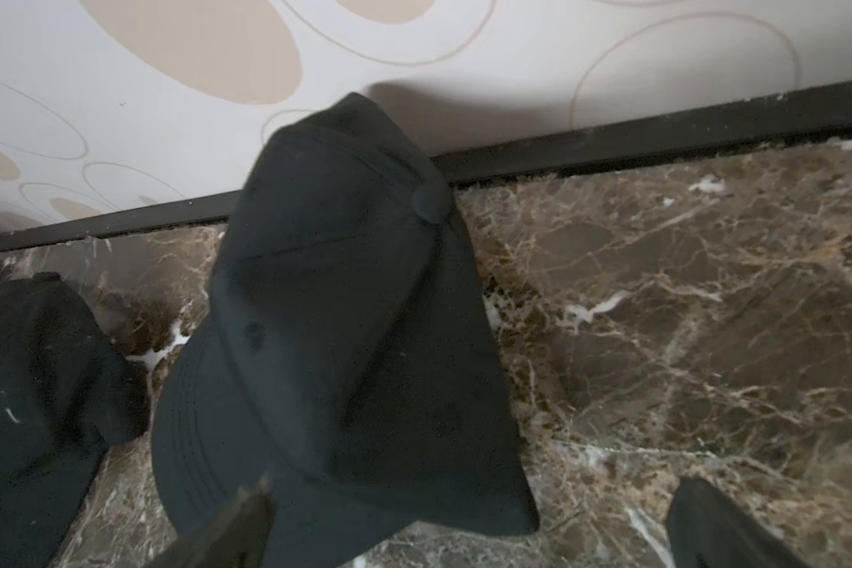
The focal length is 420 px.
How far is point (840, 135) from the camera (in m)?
0.169
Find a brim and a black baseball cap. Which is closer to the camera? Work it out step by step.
Brim: at (216, 451), depth ~ 21.5 cm
Black baseball cap: at (336, 384), depth ~ 12.7 cm
Comparison: 12.7 < 21.5
Closer to the camera: black baseball cap
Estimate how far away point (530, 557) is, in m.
0.163
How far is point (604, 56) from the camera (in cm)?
19.3
